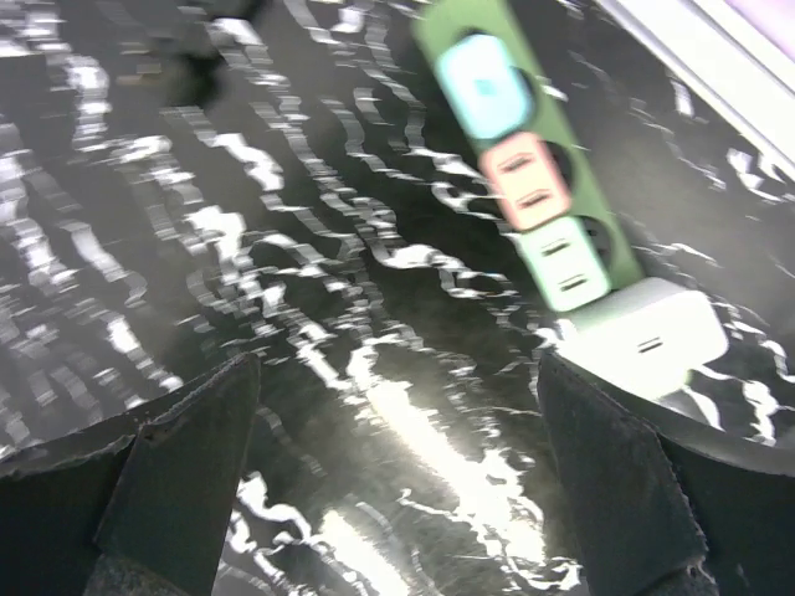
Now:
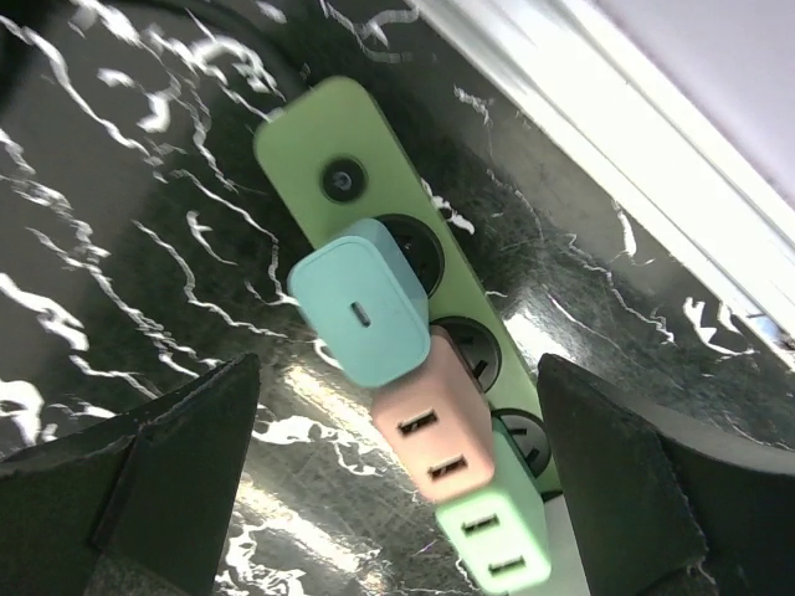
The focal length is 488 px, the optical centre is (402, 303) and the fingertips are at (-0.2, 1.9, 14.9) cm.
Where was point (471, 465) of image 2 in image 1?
[550, 198]
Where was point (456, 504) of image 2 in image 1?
[537, 232]
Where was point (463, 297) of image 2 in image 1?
[555, 134]
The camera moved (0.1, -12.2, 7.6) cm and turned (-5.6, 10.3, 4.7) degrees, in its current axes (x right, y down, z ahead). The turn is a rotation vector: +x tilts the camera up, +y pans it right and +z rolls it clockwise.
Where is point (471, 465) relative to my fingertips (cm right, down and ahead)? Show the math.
Same point in image 1: (550, 198)
Lens distortion: small
With the camera's turn undone = (550, 198) rotated by (5.6, -10.3, -4.7) degrees = (450, 143)
Shift in y = 143 - 465 = -322 px
Pixels from centre = 143 - 303 = -160 px
Depth = (focal length * move down - pixels from centre * move ahead) / shift = (488 * (-12.2) - (-160) * 7.6) / (-322) = (-5953.6 - (-1216)) / (-322) = -4737.6 / (-322) = 14.7 cm
Right of the camera = (x - centre x) * depth / focal length = (471 - 402) * 14.7 / 488 = 2.1 cm
Down from the camera = (y - centre y) * depth / focal length = (465 - 303) * 14.7 / 488 = 4.9 cm
Offset = (right, down, depth) - fingertips = (2.1, 4.9, 14.7) - (-0.2, 1.9, 14.9) = (2.3, 3.0, -0.2) cm
Between the fingers? maybe
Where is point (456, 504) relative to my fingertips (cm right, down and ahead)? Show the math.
Same point in image 1: (537, 232)
Lens distortion: small
With the camera's turn undone = (537, 232) rotated by (5.6, -10.3, -4.7) degrees = (440, 178)
Shift in y = 178 - 504 = -326 px
Pixels from centre = 178 - 303 = -125 px
Depth = (focal length * move down - pixels from centre * move ahead) / shift = (488 * (-12.2) - (-125) * 7.6) / (-326) = (-5953.6 - (-950)) / (-326) = -5003.6 / (-326) = 15.3 cm
Right of the camera = (x - centre x) * depth / focal length = (456 - 402) * 15.3 / 488 = 1.7 cm
Down from the camera = (y - centre y) * depth / focal length = (504 - 303) * 15.3 / 488 = 6.3 cm
Offset = (right, down, depth) - fingertips = (1.7, 6.3, 15.3) - (-0.2, 1.9, 14.9) = (1.9, 4.4, 0.4) cm
Between the fingers? no
